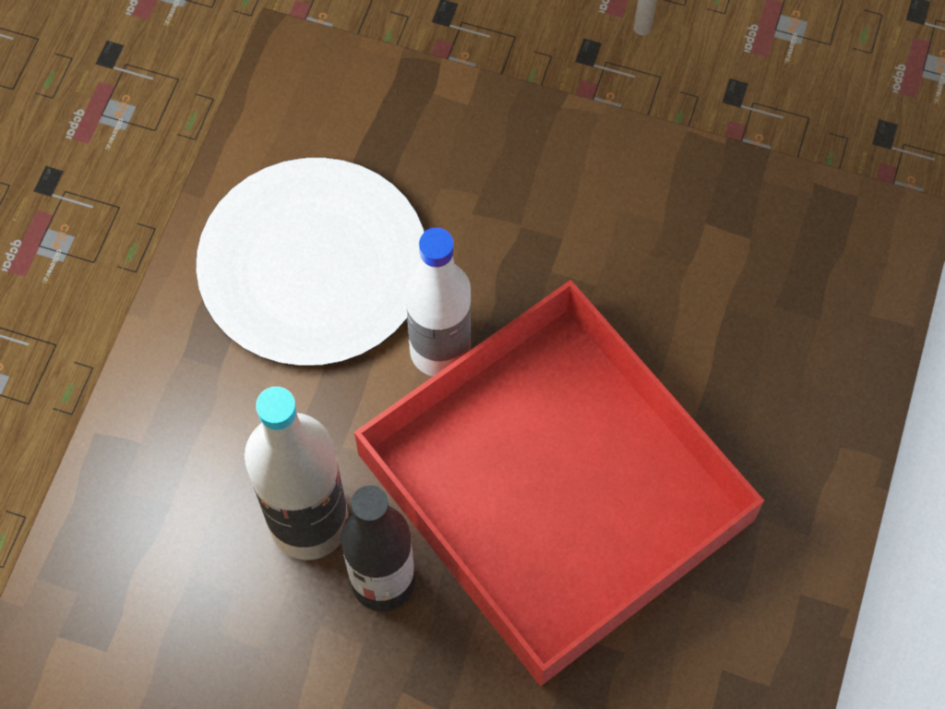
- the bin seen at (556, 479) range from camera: 1.63 meters.
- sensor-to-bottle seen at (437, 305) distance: 1.54 meters.
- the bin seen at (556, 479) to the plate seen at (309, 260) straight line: 0.34 meters.
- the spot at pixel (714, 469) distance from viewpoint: 1.61 meters.
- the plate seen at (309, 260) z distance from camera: 1.72 meters.
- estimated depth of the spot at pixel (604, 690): 1.56 meters.
